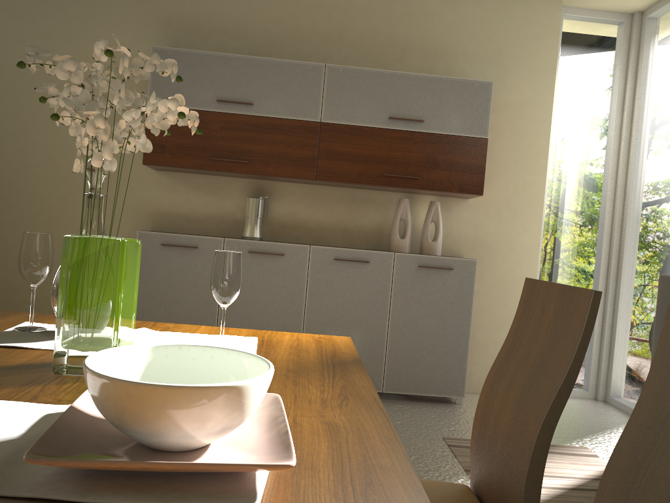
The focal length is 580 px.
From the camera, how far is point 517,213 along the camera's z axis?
4358mm

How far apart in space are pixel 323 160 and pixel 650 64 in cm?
256

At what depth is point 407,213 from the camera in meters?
4.10

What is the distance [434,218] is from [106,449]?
362cm

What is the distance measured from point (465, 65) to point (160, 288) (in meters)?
2.72

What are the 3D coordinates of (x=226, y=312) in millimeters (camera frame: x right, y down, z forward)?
(-731, 408, 3916)

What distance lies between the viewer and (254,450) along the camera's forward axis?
0.70 metres

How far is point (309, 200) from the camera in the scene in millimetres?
4268

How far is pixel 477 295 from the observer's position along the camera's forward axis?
4358mm

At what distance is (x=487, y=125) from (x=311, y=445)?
11.7 feet

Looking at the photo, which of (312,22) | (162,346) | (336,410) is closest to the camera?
(162,346)

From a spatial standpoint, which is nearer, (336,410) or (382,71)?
(336,410)

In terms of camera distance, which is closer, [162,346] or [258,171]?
[162,346]

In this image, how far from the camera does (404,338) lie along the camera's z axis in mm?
3989

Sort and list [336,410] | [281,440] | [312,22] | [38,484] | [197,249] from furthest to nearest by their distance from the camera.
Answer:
1. [312,22]
2. [197,249]
3. [336,410]
4. [281,440]
5. [38,484]

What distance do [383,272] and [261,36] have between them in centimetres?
193

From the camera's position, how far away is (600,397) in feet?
14.7

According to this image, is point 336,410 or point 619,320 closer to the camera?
point 336,410

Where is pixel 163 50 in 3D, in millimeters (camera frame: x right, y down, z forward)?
(-1138, -1328, 3844)

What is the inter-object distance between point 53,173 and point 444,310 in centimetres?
294

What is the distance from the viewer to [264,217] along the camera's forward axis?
4.00 metres

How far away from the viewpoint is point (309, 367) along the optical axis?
126cm

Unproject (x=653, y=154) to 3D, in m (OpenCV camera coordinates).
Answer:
(2.28, -0.70, 4.16)
